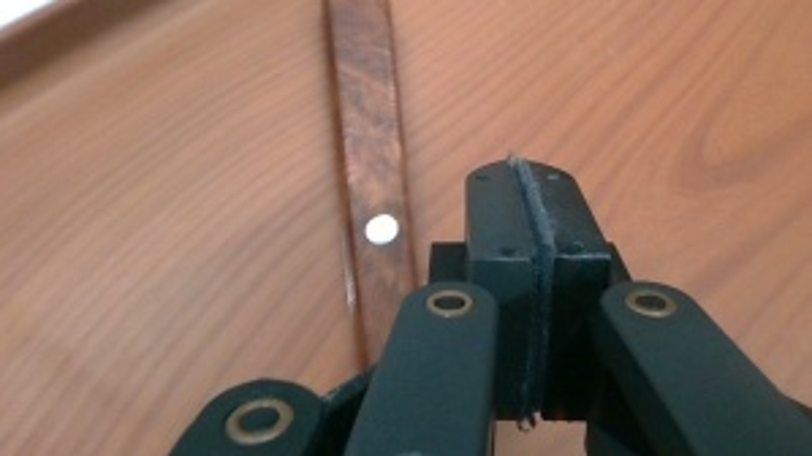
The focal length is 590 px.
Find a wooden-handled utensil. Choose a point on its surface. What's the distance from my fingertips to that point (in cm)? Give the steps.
Where the fingertips would meet: pixel (507, 237), depth ≈ 11.2 cm
Wooden-handled utensil: pixel (370, 185), depth ≈ 13.3 cm
Ahead = object depth − fingertip depth = 13.3 − 11.2 = 2.1 cm
Right of the fingertips ≈ -2.9 cm
Down from the fingertips ≈ -1.0 cm
Distance = √(ahead² + right² + down²) = √(2.1² + (-2.9)² + (-1.0)²) = 3.7 cm
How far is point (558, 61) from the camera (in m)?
0.157
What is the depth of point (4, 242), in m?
0.115
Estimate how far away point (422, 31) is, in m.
0.151
